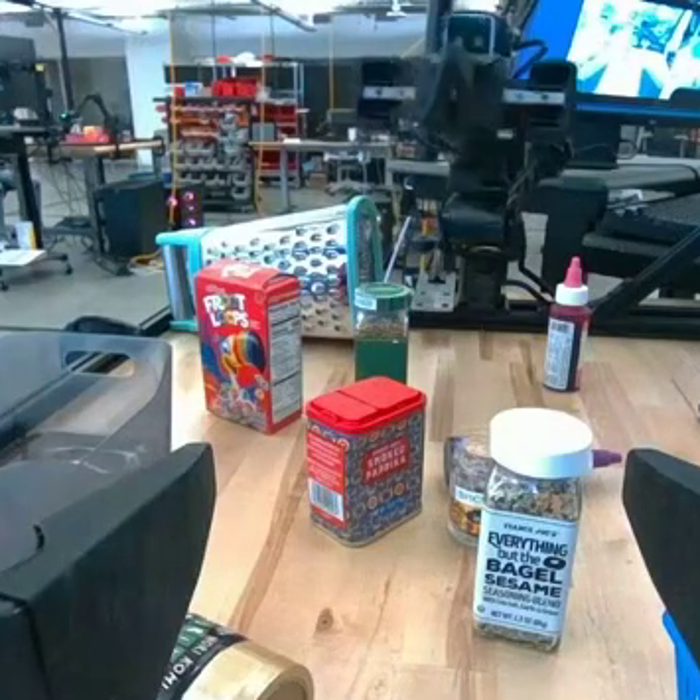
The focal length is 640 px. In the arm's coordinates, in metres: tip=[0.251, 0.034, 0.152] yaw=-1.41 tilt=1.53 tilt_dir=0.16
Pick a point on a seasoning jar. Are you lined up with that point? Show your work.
Seasoning jar: at (541, 440)
Spot straight below the gripper: below the image
Error right in the image ≈ 0.073 m
Error up in the image ≈ 0.168 m
Image right, in the arm's axes = (cos(yaw), sin(yaw)) = (cos(-1.41), sin(-1.41)) = (0.160, -0.987)
Image up, in the arm's axes = (-sin(yaw), cos(yaw)) = (0.987, 0.160)
Move = error right × image right + error up × image up = 0.073 × (0.160, -0.987) + 0.168 × (0.987, 0.160) = (0.177, -0.045) m
Target = tip + move = (0.251, 0.034) + (0.177, -0.045) = (0.428, -0.011) m
Length of the move = √(0.177² + (-0.045)²) = 0.183 m
Lined up (within 0.02 m)? 0.183 ≥ 0.02, so no
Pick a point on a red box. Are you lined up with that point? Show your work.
Red box: at (247, 294)
Spot straight below the gripper: below the image
Error right in the image ≈ -0.101 m
Error up in the image ≈ 0.384 m
Image right, in the arm's axes = (cos(yaw), sin(yaw)) = (cos(-1.41), sin(-1.41)) = (0.160, -0.987)
Image up, in the arm's axes = (-sin(yaw), cos(yaw)) = (0.987, 0.160)
Move = error right × image right + error up × image up = -0.101 × (0.160, -0.987) + 0.384 × (0.987, 0.160) = (0.363, 0.161) m
Target = tip + move = (0.251, 0.034) + (0.363, 0.161) = (0.614, 0.195) m
Length of the move = √(0.363² + 0.161²) = 0.397 m
Lined up (within 0.02 m)? 0.397 ≥ 0.02, so no
